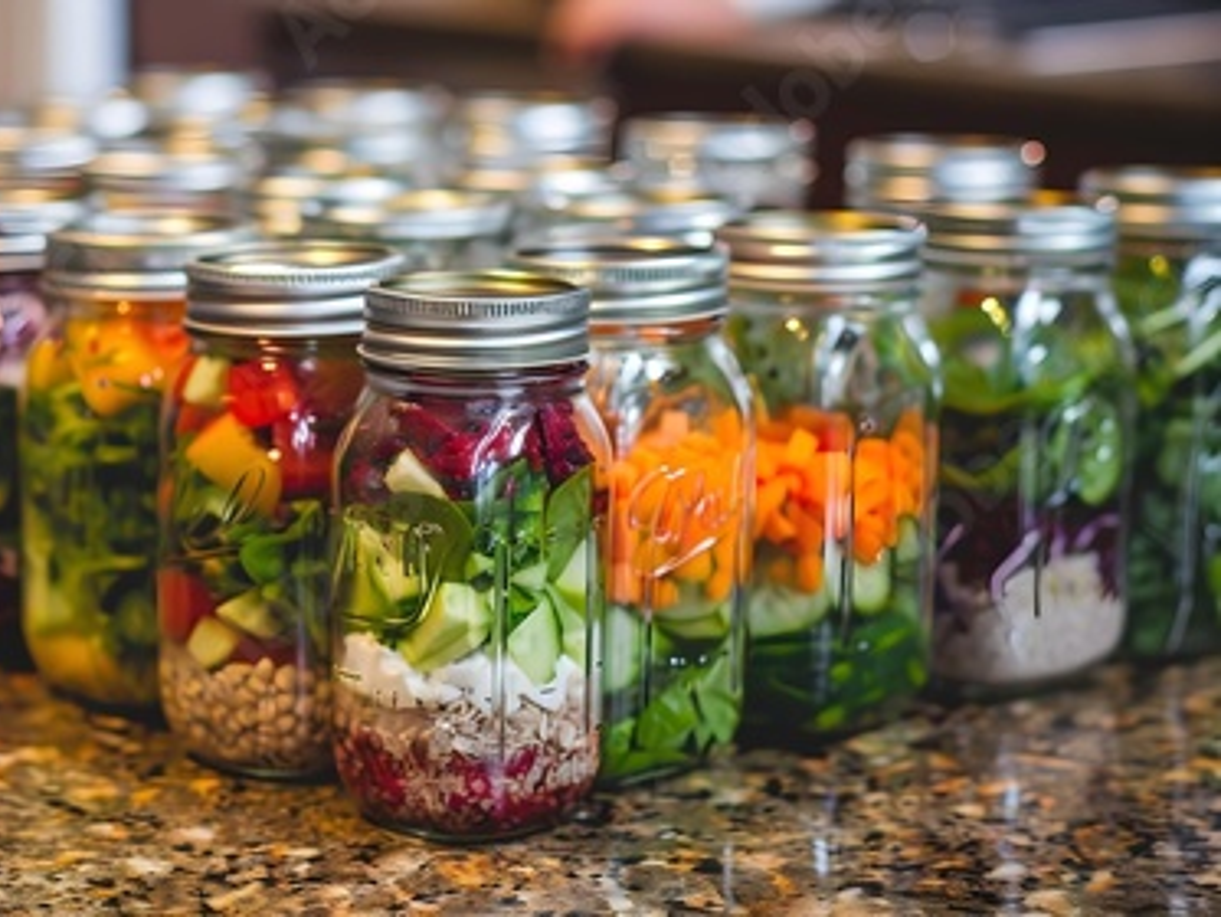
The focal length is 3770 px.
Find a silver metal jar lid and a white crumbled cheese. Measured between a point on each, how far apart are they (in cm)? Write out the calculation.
Silver metal jar lid: at (476, 322), depth ≈ 118.2 cm
White crumbled cheese: at (446, 679), depth ≈ 119.3 cm
Offset in the image plane ≈ 11.3 cm
Depth offset = 119.3 - 118.2 = 1.1 cm
Straight-line distance = √(offset in the image plane² + depth offset²) = √(11.3² + 1.1²) = 11.4 cm
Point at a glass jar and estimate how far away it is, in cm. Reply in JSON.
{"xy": [473, 561], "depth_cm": 118.5}
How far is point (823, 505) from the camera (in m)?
1.30
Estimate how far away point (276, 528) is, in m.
1.26
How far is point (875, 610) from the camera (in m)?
1.32
